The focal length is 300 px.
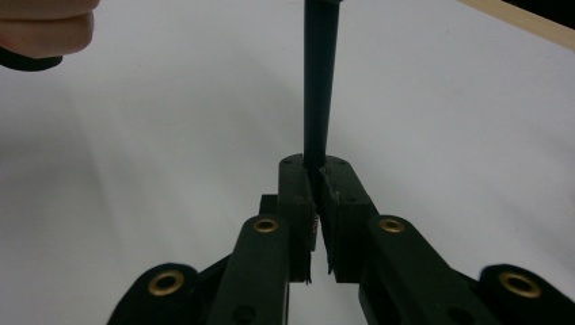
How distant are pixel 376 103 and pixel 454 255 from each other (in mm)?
119

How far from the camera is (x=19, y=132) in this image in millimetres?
197

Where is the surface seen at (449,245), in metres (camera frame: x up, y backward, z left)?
(-0.044, -0.155, -0.086)

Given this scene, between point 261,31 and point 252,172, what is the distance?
167mm

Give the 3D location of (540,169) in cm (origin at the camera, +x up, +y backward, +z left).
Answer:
(-0.4, -18.7, -16.3)

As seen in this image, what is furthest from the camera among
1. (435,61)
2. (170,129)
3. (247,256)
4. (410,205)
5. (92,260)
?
(435,61)

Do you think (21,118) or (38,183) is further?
(21,118)

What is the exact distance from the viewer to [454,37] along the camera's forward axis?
28.6cm

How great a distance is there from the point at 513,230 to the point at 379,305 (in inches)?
5.45

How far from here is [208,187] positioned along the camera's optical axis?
0.573 ft

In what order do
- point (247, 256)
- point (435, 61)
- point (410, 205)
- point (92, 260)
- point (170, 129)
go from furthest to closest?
point (435, 61), point (170, 129), point (410, 205), point (92, 260), point (247, 256)

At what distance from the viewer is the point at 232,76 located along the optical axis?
0.240 meters

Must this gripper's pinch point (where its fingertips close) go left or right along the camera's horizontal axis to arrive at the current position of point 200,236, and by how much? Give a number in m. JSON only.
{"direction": "left", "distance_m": 0.055}

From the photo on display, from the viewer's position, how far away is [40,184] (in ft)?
0.566

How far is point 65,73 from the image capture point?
0.237 meters

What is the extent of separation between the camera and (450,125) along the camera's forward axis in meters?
0.210

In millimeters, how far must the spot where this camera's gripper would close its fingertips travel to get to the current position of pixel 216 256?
70

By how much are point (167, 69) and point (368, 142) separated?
17.2 centimetres

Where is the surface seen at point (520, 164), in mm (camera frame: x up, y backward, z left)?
(-1, -189, -152)

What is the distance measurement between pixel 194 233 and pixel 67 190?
0.274 ft

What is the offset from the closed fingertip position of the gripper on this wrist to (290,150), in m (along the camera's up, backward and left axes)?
(0.016, -0.081, 0.006)

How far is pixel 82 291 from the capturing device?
13.8 centimetres

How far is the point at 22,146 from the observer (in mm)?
189

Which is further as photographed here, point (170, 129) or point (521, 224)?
point (170, 129)

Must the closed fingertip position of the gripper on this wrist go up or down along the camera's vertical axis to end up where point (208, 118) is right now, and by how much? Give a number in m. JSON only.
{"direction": "up", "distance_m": 0.040}

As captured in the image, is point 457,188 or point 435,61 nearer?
point 457,188

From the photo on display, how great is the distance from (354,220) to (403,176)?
4.64 inches
